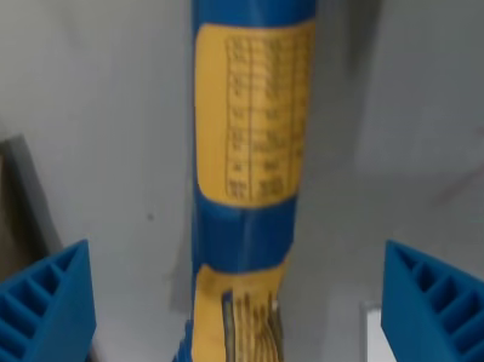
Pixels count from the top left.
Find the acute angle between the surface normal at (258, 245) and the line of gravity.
Approx. 24 degrees.
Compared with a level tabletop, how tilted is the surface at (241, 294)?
Approx. 7 degrees.
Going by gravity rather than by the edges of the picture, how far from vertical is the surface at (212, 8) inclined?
Approx. 44 degrees.
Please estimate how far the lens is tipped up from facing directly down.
Approx. 19 degrees.
